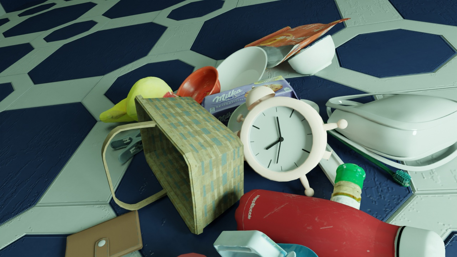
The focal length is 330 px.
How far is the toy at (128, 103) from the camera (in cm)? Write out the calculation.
Edges: (103, 122), (166, 82)
Real size: about 17.6 cm
Apparent size = sqrt((166 - 103)^2 + (122 - 82)^2) = 75 px
Distance from the camera = focal length * real size / apparent size = 330 * 17.6 / 75 = 77.4 cm
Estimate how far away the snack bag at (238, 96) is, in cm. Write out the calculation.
Edges: (209, 112), (288, 82)
Real size: about 17.5 cm
Apparent size = sqrt((288 - 209)^2 + (112 - 82)^2) = 85 px
Distance from the camera = focal length * real size / apparent size = 330 * 17.5 / 85 = 67.9 cm
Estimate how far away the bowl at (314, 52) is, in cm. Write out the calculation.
Edges: (292, 68), (334, 43)
Real size: about 11.7 cm
Apparent size = sqrt((334 - 292)^2 + (68 - 43)^2) = 49 px
Distance from the camera = focal length * real size / apparent size = 330 * 11.7 / 49 = 78.8 cm
